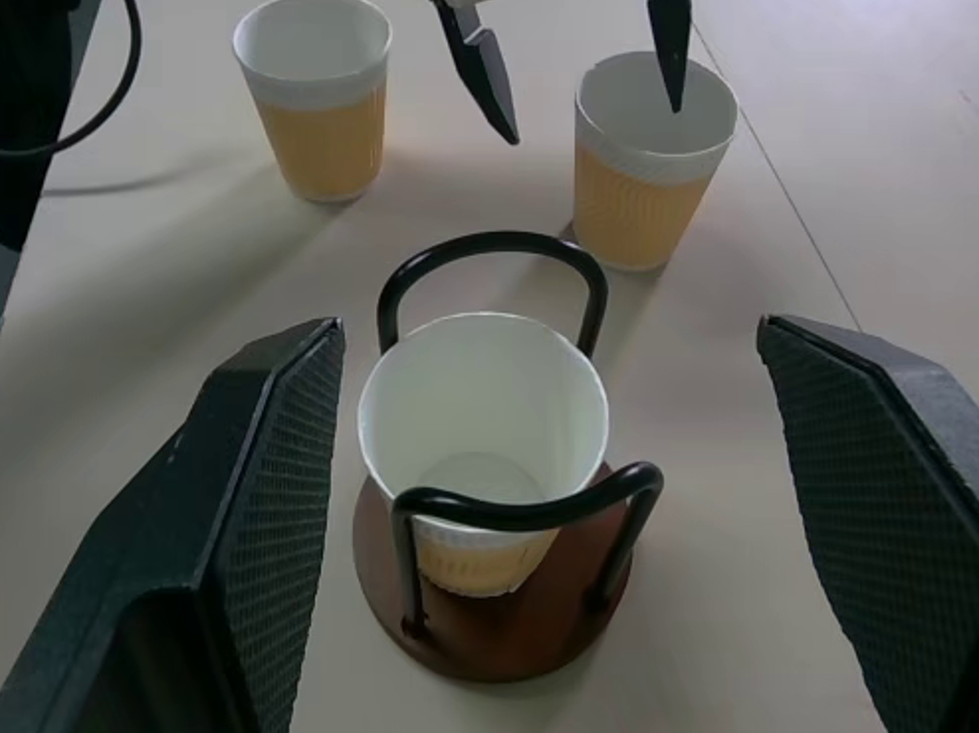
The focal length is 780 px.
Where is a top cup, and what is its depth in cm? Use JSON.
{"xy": [314, 48], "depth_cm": 40.2}
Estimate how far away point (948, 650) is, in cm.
6.4
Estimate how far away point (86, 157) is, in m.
0.428
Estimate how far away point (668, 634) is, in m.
0.284
